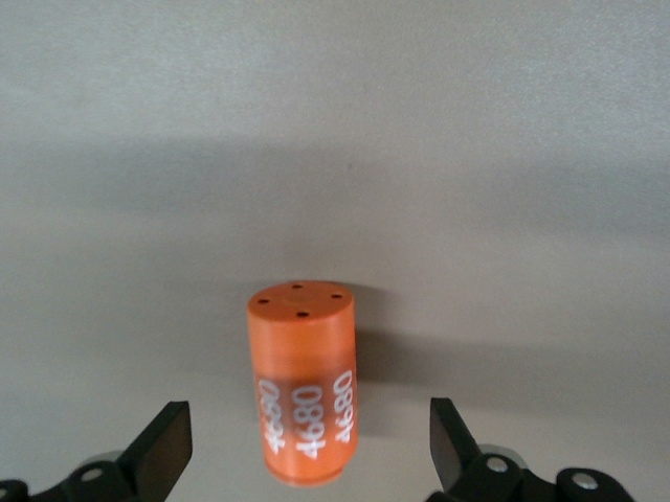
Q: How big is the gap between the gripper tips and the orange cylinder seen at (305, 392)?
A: My estimate: 0.4 in.
